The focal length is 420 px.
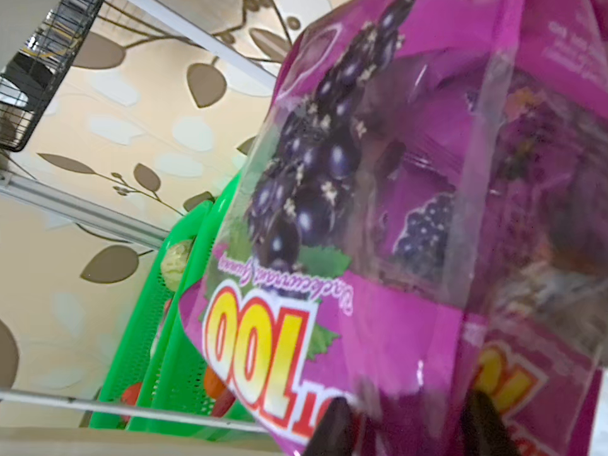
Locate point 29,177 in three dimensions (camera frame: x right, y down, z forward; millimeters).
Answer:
(-471, -93, 900)

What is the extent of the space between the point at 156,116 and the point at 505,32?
64.5 cm

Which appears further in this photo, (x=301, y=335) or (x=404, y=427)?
(x=301, y=335)

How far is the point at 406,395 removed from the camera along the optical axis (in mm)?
84

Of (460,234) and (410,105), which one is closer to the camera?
(460,234)

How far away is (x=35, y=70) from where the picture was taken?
396 mm

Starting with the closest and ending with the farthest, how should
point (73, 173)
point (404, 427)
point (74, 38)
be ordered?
point (404, 427) → point (74, 38) → point (73, 173)

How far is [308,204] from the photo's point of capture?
135 millimetres

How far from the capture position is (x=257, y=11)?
0.47m

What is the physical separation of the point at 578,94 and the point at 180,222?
89.0 centimetres

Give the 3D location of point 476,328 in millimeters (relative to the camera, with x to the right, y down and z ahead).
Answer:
(34, 18, 79)

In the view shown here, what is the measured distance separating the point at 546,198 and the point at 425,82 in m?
0.04

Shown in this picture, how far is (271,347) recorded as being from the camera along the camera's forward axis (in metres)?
0.13

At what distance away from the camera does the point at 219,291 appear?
16.4 centimetres

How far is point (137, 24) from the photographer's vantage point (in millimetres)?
527

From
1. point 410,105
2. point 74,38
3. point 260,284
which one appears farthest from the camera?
point 74,38

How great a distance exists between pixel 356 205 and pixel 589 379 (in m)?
0.07

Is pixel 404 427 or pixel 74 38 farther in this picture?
pixel 74 38

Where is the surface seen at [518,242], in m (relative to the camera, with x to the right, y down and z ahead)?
(0.046, 0.003, 0.084)

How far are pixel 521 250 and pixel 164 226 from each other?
953 mm

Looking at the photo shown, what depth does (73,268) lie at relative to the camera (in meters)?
0.94

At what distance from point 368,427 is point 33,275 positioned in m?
0.94

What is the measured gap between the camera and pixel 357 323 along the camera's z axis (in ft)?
0.33
